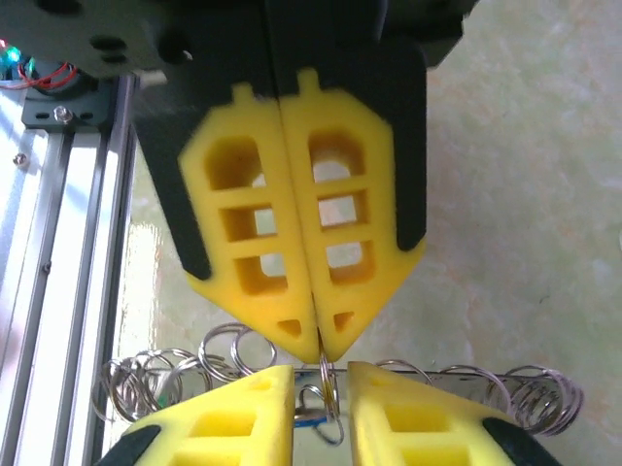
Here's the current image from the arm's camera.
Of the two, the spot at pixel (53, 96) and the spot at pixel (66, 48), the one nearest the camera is the spot at pixel (66, 48).
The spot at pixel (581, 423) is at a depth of 277 mm.
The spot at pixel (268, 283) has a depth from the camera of 85 mm.
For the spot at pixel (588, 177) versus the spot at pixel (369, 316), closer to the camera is the spot at pixel (369, 316).
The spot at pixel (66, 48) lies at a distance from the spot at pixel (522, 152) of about 391 mm.
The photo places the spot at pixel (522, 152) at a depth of 368 mm.
